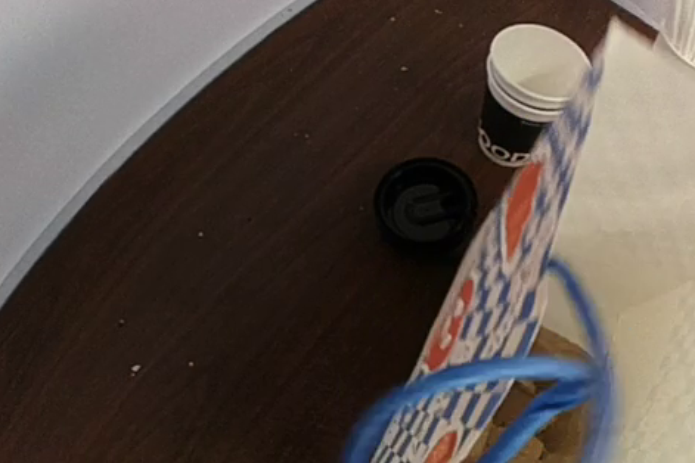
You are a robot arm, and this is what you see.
**Can you estimate how wide the black lid at (424, 199) actually is (millimetres)? Number only.**
89

**What depth would a depth sensor at the camera report for the black lid at (424, 199) (millimetres)? Number only.**
444

